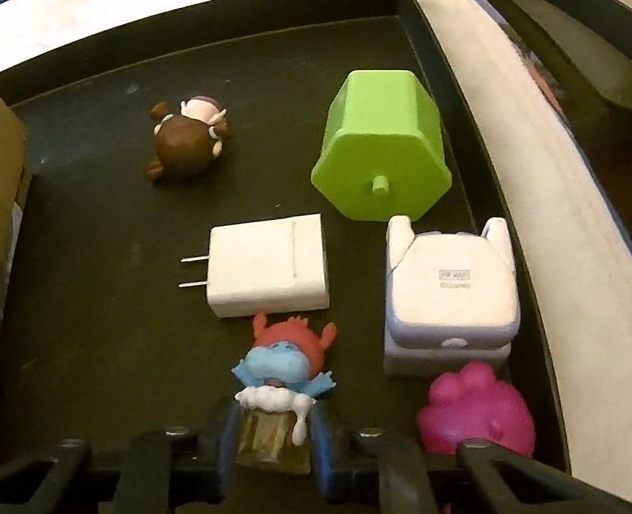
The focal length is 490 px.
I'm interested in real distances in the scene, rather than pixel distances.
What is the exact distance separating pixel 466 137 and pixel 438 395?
0.119 metres

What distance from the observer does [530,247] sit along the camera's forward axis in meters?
0.188

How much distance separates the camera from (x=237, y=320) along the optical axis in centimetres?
19.4

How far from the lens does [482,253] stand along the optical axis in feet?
0.496

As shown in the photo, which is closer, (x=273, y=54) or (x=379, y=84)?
(x=379, y=84)

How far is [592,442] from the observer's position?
0.146 metres

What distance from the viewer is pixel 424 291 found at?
0.480 feet

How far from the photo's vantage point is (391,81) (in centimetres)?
19.6

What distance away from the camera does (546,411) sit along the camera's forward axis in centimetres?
13.7

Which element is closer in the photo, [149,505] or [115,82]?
[149,505]

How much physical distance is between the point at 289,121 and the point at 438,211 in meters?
0.095

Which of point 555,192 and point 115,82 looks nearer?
point 555,192

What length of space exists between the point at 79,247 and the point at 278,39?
0.599 feet

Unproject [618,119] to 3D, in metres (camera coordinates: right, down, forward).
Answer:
(0.204, -0.095, 0.275)

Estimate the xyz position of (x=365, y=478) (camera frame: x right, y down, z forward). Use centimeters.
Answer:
(1.0, 4.0, 8.3)

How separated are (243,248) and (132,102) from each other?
0.535 feet

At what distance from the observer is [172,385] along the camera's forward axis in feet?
0.599

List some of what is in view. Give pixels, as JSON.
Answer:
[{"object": "figurine", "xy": [281, 385]}]
